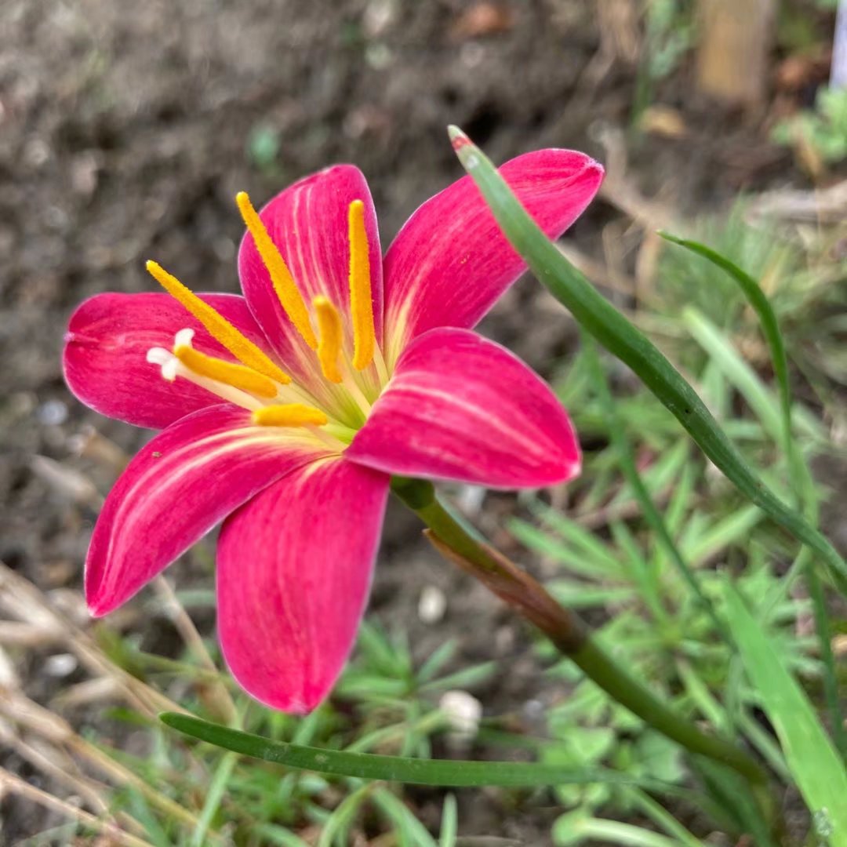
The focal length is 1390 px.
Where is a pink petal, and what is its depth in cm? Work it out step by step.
Pixel: (299, 581)
Edge pixels: (263, 700), (335, 462)
Size in the image = sqrt((335 - 263)^2 + (700 - 462)^2) = 249 px
Real size: about 2.4 cm
Depth = focal length * real size / size in the image = 1390 * 2.4 / 249 = 13.4 cm
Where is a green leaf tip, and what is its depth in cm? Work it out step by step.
Pixel: (396, 762)
Edge pixels: (159, 716), (671, 792)
Size in the image = sqrt((671 - 159)^2 + (792 - 716)^2) = 518 px
Real size: about 5.1 cm
Depth = focal length * real size / size in the image = 1390 * 5.1 / 518 = 13.7 cm
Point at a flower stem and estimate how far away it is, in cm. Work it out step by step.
Pixel: (561, 627)
Edge pixels: (391, 482), (765, 784)
Size in the image = sqrt((765 - 391)^2 + (784 - 482)^2) = 481 px
Real size: about 5.4 cm
Depth = focal length * real size / size in the image = 1390 * 5.4 / 481 = 15.6 cm
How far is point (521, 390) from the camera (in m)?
0.13
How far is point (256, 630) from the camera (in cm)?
13.4
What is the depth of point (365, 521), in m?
0.13
